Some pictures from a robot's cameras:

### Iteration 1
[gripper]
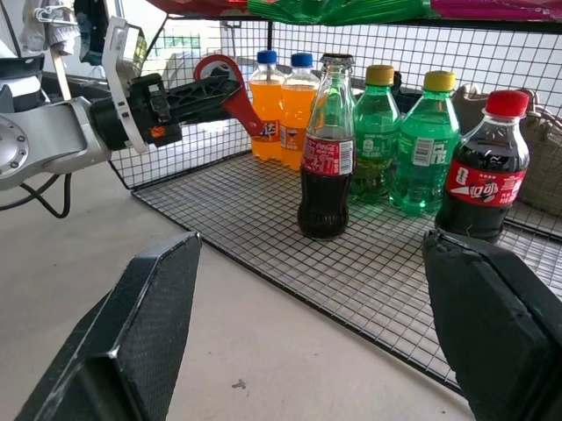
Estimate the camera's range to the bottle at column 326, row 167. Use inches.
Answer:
The depth is 13.0 inches.
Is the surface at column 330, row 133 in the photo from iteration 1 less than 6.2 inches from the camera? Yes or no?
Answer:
No

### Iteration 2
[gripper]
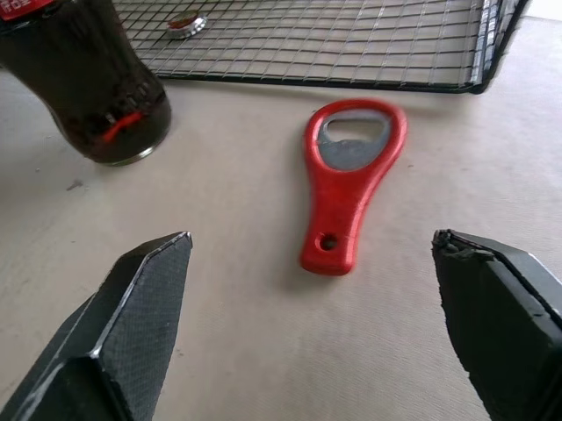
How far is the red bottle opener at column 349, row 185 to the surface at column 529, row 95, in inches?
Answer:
Best guess: 3.7 inches.
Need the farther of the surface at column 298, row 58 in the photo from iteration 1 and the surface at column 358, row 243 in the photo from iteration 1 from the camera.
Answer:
The surface at column 298, row 58 in the photo from iteration 1 is the farther one.
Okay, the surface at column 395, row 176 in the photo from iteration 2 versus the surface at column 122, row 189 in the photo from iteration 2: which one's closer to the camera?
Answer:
the surface at column 395, row 176 in the photo from iteration 2
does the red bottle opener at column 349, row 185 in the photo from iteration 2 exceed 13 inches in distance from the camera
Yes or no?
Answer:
No
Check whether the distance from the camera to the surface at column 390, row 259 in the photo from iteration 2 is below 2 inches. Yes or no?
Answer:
No
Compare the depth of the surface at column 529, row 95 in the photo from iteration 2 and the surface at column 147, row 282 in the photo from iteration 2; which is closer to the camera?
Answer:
The surface at column 147, row 282 in the photo from iteration 2 is closer.
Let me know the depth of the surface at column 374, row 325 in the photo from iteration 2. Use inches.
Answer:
Somewhere near 4.6 inches.
